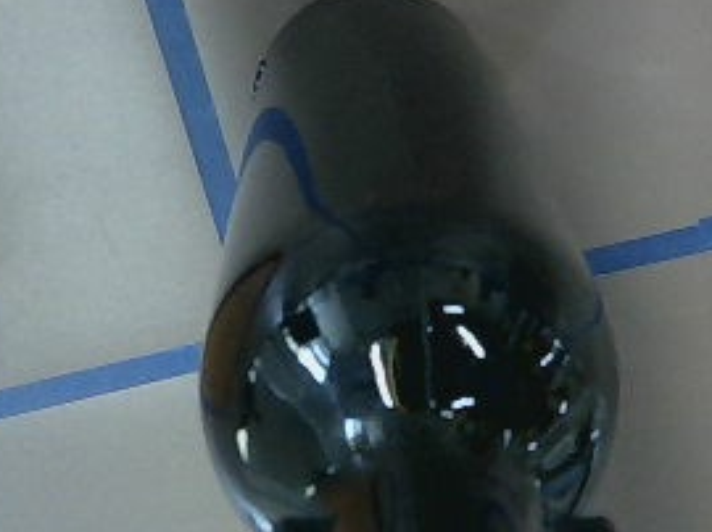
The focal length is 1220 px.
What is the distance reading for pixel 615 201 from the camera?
381 millimetres

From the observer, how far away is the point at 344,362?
0.619 feet

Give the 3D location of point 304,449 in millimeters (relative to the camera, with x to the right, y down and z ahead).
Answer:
(-8, 28, 191)

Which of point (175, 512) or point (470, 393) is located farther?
point (175, 512)

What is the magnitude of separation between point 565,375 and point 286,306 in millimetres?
45

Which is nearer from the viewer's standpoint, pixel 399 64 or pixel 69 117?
pixel 399 64

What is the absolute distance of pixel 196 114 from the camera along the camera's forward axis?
0.361 meters

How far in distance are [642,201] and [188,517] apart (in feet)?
0.618

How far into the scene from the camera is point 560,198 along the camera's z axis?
380mm

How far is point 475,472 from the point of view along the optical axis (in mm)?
170

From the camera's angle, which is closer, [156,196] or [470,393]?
[470,393]

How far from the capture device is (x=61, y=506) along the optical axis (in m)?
0.426

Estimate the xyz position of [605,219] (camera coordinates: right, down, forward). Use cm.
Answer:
(7.8, -1.5, 38.4)

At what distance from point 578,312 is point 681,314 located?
0.698ft

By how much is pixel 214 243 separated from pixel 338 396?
0.200 meters

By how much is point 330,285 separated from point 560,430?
0.137ft

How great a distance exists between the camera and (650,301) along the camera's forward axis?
1.308 feet

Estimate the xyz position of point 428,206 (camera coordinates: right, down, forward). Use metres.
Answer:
(0.012, -0.010, 0.202)

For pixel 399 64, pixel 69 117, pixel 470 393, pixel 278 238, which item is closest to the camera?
pixel 470 393

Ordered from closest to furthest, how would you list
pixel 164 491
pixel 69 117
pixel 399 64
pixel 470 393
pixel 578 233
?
pixel 470 393
pixel 399 64
pixel 69 117
pixel 578 233
pixel 164 491

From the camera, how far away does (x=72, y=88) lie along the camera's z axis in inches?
13.98

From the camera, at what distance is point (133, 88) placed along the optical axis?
1.168ft

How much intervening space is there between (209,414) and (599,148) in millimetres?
203
